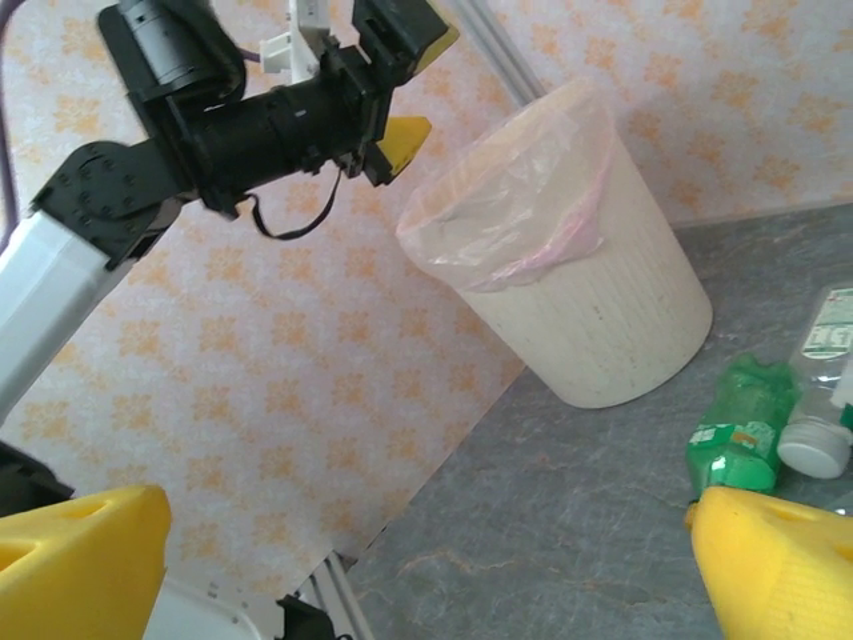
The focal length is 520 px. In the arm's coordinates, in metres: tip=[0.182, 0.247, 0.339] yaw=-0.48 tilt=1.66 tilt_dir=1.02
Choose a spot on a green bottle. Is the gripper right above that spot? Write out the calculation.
Green bottle: at (733, 443)
Going straight down, the gripper lands: below the image
Offset right in the image ≈ 0.077 m
Offset up in the image ≈ 0.252 m
Image right, in the arm's axes = (cos(yaw), sin(yaw)) = (cos(-0.48), sin(-0.48)) = (0.887, -0.462)
Image up, in the arm's axes = (-sin(yaw), cos(yaw)) = (0.462, 0.887)
Move = offset right × image right + offset up × image up = 0.077 × (0.887, -0.462) + 0.252 × (0.462, 0.887) = (0.185, 0.188) m
Target = tip + move = (0.182, 0.247) + (0.185, 0.188) = (0.367, 0.435) m
Distance to move = √(0.185² + 0.188²) = 0.264 m
Lined up (within 0.02 m)? 0.264 ≥ 0.02, so no
